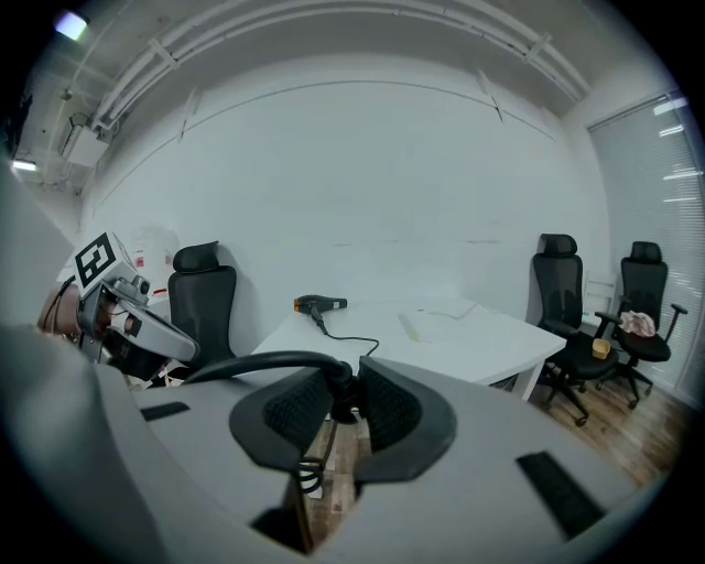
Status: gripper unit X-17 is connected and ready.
distance camera the spot at x=408, y=167
A rough figure will do.
=> 30 inches
What's the extra depth of the spot at x=239, y=308 beyond the spot at x=291, y=347? A rough figure will do.
=> 16 inches
From the camera, how far is the spot at x=454, y=312? A rough figure will do.
=> 24 inches
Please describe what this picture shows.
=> A wide-angle view from a gripper shows a room with a table bearing a corded handheld appliance, several office chairs, and a window with blinds.
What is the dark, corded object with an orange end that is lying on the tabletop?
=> A hair dryer
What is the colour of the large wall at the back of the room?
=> White
Give me the depth of the spot located at x=345, y=399. A rough figure will do.
=> 4 inches
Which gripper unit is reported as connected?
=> X-17
